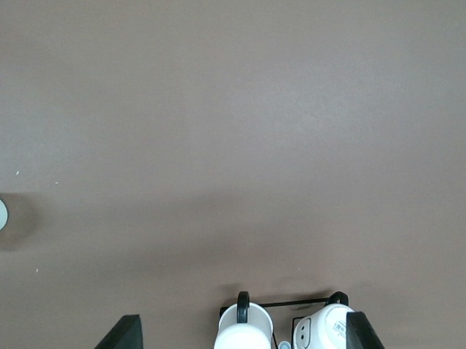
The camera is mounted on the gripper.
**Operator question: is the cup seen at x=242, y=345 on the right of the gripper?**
no

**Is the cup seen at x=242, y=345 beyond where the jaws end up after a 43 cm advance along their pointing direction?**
no

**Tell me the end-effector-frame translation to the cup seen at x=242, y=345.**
left by 2.4 cm, down by 21.3 cm and forward by 33.8 cm

